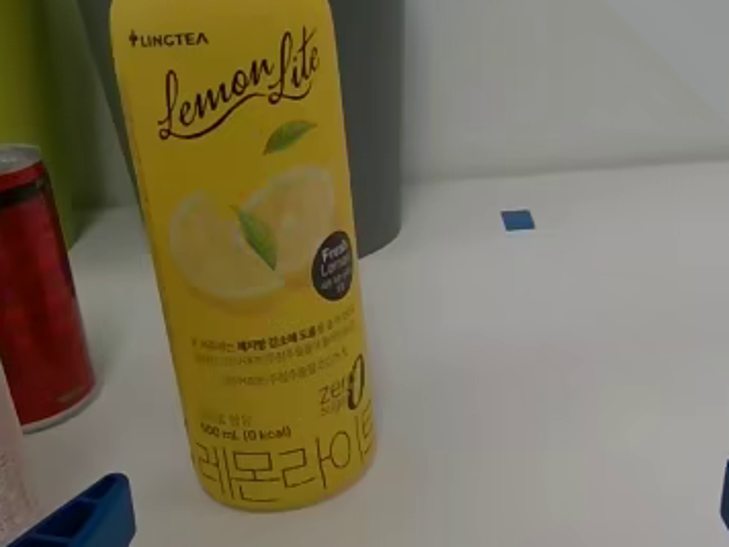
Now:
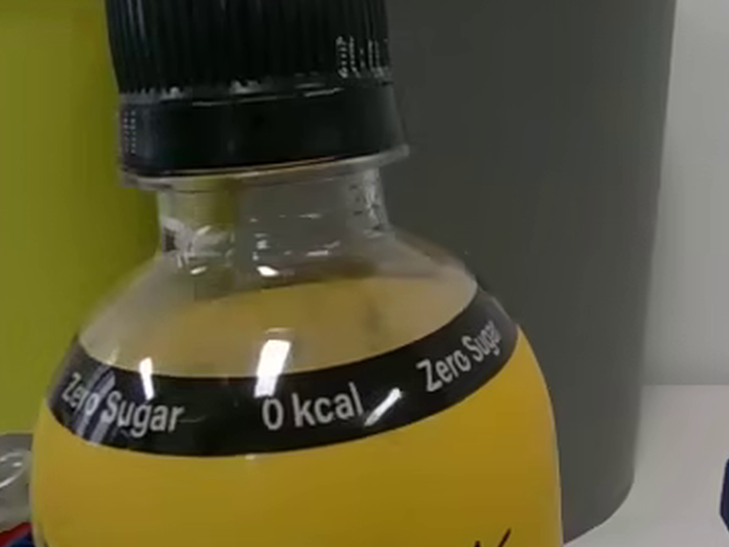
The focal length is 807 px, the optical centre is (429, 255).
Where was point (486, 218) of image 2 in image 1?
hidden
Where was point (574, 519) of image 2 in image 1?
[359, 244]
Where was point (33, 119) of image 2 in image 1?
out of view
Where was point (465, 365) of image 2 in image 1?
out of view
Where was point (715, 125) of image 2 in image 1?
out of view
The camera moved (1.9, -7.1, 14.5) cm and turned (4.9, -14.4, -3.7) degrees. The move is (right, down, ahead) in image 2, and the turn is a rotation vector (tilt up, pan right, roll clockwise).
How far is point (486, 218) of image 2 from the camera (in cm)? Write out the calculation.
Same point in image 1: hidden, so can't triangulate
Depth ~ 26.4 cm
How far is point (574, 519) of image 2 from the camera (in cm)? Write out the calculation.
Same point in image 1: (359, 244)
Lens distortion: small
With the camera's turn undone = (359, 244) rotated by (-4.9, 14.4, 3.7) degrees = (562, 316)
Shift in y = 316 - 519 = -203 px
Pixels from centre = 316 - 255 = 61 px
Depth = (focal length * move down - pixels from centre * move ahead) / shift = (807 * (-7.1) - 61 * 14.5) / (-203) = (-5729.7 - 884.5) / (-203) = -6614.2 / (-203) = 32.6 cm
